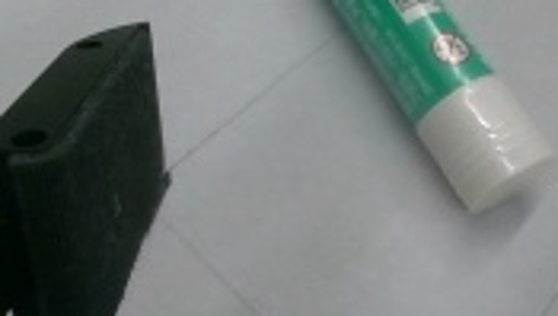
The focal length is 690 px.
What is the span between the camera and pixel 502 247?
176mm

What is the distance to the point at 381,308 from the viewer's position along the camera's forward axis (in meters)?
0.17

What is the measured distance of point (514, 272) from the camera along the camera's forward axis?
173 millimetres

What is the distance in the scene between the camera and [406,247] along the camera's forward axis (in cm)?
17.4

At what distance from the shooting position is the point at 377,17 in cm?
18.0

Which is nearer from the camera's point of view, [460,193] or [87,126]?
[87,126]

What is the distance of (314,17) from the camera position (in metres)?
0.20

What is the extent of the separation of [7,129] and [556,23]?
0.591 ft

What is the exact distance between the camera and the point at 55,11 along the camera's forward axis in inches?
7.68

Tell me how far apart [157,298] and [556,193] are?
108mm

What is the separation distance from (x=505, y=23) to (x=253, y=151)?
0.297ft

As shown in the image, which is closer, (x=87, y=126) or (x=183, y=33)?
(x=87, y=126)

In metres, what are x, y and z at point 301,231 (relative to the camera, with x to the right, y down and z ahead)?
(0.006, 0.018, 0.173)

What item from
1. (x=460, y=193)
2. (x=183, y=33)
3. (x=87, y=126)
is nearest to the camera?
(x=87, y=126)

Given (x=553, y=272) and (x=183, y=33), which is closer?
(x=553, y=272)

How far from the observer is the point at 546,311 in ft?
0.55

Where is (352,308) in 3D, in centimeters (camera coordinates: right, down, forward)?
(1.8, 3.6, 16.6)

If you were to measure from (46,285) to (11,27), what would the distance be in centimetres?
12.9

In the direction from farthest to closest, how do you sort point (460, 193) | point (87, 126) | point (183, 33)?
point (183, 33)
point (460, 193)
point (87, 126)

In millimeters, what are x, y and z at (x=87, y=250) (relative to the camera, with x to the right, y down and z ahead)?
(-22, 11, 83)

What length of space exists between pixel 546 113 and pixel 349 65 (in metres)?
0.06

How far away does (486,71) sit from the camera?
17.1 cm
